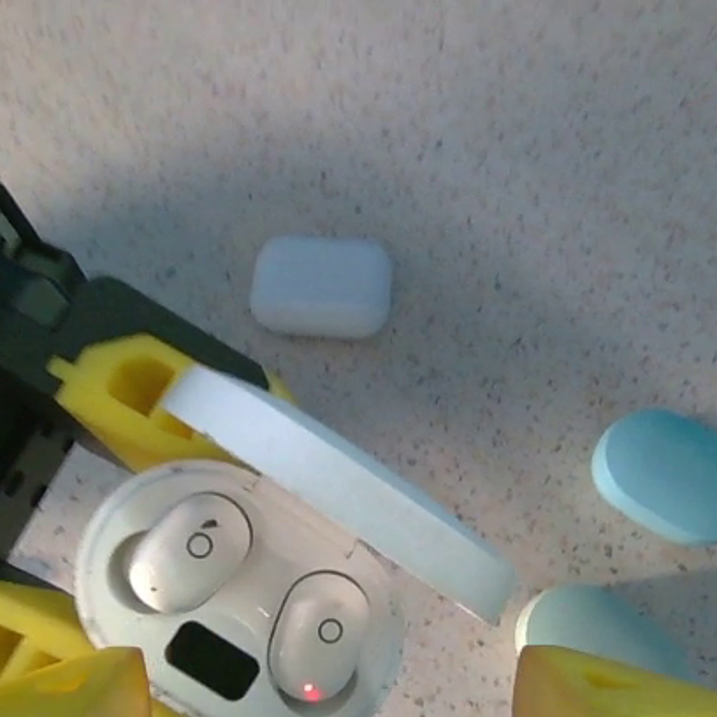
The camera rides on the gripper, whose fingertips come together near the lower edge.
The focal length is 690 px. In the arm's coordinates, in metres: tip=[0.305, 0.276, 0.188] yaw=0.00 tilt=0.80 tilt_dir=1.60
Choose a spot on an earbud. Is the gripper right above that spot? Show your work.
Earbud: pixel (199, 543)
Going straight down, the gripper lands at: (335, 680)
Offset right in the picture ~ -0.021 m
Offset up in the picture ~ 0.021 m
Picture right, in the arm's axes = (cos(yaw), sin(yaw)) = (cos(0.00), sin(0.00)) = (1.000, 0.000)
Picture up, in the arm's axes = (-sin(yaw), cos(yaw)) = (0.000, 1.000)
Move = offset right * picture right + offset up * picture up = -0.021 * (1.000, 0.000) + 0.021 * (0.000, 1.000) = (-0.021, 0.021) m
Goal = tip + move = (0.305, 0.276) + (-0.021, 0.021) = (0.284, 0.297) m
Length of the move = sqrt((-0.021)**2 + 0.021**2) = 0.030 m
Lined up (within 0.02 m)? 0.030 >= 0.02, so no
